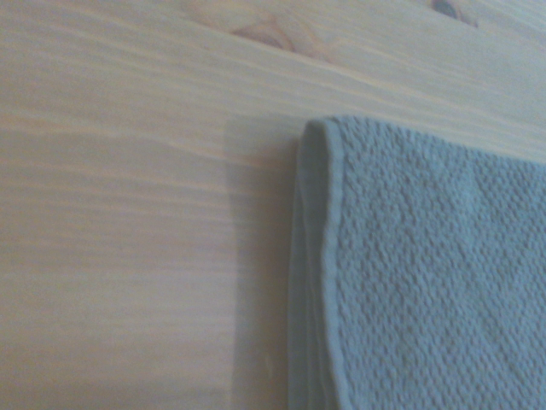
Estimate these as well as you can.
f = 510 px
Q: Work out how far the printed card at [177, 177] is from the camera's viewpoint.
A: I can't find the printed card in this picture.
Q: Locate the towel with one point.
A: [418, 273]
